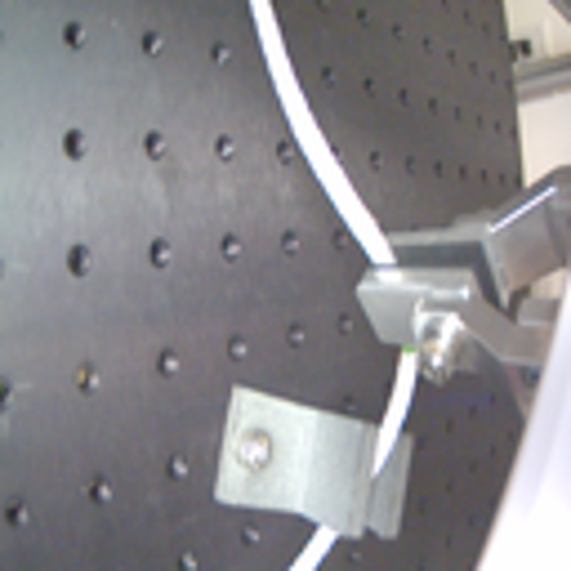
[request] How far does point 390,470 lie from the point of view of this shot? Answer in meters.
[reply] Approximately 0.160 meters.
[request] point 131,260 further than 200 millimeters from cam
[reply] No.
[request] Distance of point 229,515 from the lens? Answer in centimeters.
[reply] Approximately 14.8 centimeters.
